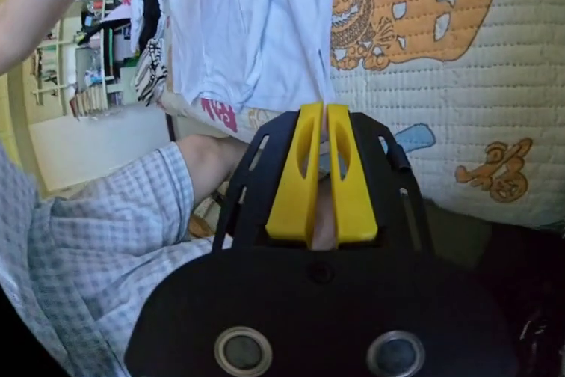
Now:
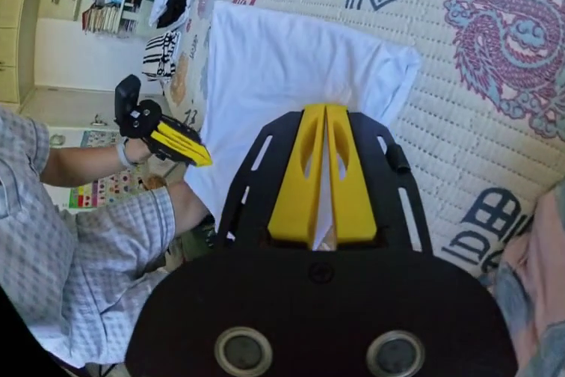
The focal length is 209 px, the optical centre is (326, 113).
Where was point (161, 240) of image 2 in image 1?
[178, 210]
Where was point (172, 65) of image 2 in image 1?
[162, 67]
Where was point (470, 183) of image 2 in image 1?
out of view
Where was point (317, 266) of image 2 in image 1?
on the gripper
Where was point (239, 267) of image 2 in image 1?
on the gripper
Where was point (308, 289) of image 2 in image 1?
on the gripper
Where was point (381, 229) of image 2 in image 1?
on the gripper
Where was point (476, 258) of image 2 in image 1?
out of view
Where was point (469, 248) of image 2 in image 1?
out of view
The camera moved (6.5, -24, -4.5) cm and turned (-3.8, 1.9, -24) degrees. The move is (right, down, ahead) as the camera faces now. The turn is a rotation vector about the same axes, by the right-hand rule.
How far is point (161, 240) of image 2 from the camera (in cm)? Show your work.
Match in image 1: (178, 210)
Lens distortion: too large to triangulate
Depth by eye ≈ 31.1 cm
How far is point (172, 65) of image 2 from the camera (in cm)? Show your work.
Match in image 1: (162, 67)
Lens distortion: too large to triangulate
Depth by eye ≈ 57.2 cm
